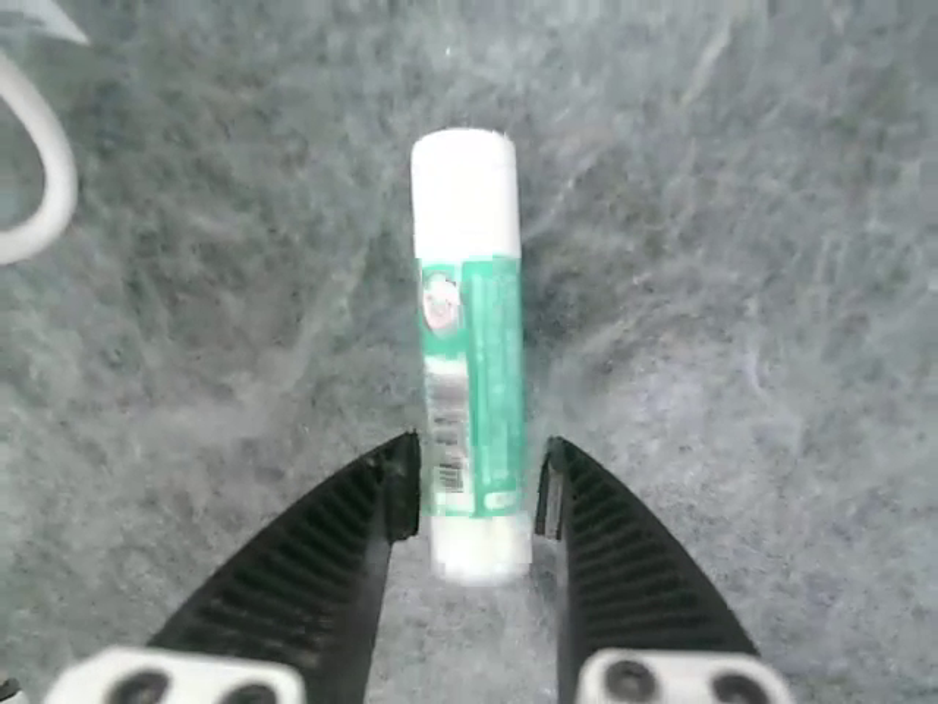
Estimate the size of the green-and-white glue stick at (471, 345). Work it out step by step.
True size ≈ 8.3 cm
Edge pixels: (462, 128), (481, 582)
Size in pixels = √((481 - 462)² + (582 - 128)²) = 454 px
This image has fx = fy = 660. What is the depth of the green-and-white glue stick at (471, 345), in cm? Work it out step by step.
Distance from the camera = focal length · true size / size in pixels = 660 · 8.3 / 454 = 12.1 cm
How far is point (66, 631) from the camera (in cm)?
19.9
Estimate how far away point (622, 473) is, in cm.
16.7
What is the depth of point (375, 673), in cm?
20.7
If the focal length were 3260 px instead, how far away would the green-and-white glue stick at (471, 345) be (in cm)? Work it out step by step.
Distance from the camera = focal length · true size / size in pixels = 3260 · 8.3 / 454 = 59.6 cm
